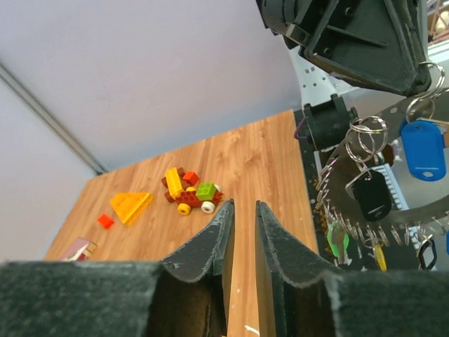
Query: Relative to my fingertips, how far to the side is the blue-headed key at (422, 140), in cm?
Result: For the blue-headed key at (422, 140): 10.5 cm to the right.
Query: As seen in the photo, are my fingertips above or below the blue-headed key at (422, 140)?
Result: In the photo, the fingertips are below the blue-headed key at (422, 140).
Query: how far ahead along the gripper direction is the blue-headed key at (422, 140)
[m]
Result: I'd say 0.047 m.
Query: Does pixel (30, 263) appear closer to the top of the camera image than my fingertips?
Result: No.
